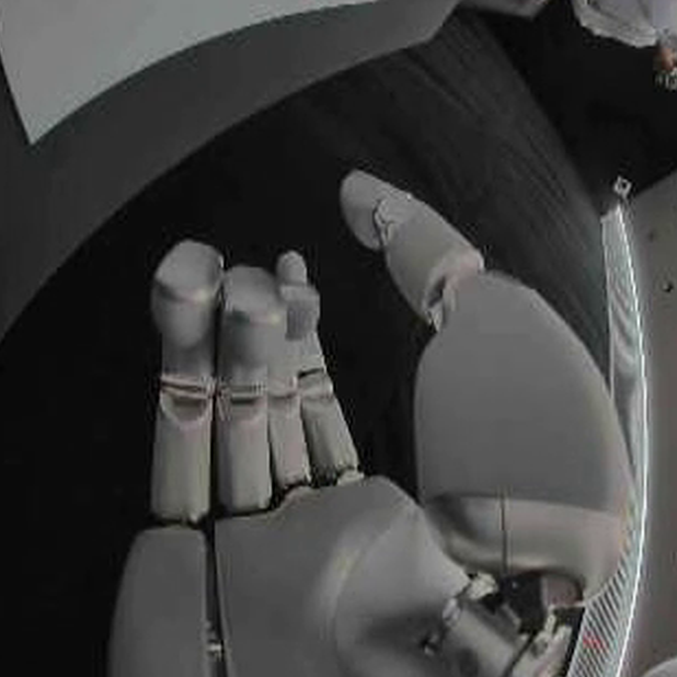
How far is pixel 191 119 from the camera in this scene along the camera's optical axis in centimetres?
23.5

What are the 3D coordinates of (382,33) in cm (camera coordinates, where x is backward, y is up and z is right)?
(-40.5, 42.8, 6.9)

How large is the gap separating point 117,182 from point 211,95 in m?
0.110

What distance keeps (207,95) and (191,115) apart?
0.068 ft

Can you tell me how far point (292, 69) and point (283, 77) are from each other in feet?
0.048

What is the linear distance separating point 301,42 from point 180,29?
7.24 inches

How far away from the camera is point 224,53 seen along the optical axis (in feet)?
0.662

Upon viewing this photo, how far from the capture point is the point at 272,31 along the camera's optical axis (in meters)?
0.225

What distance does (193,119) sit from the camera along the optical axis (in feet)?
0.779

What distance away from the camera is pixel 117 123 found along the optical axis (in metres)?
0.162

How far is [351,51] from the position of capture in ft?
1.255

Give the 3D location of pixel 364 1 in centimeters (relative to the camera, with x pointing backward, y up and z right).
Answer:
(-27.1, 33.6, 2.6)

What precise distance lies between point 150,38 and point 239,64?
0.400 feet

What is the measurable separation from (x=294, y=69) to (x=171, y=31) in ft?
0.702

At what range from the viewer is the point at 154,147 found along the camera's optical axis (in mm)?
218

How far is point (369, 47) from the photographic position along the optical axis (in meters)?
0.413

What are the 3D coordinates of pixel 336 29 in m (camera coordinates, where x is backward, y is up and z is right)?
(-0.299, 0.319, -0.009)

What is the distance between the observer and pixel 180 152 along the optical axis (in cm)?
25.4
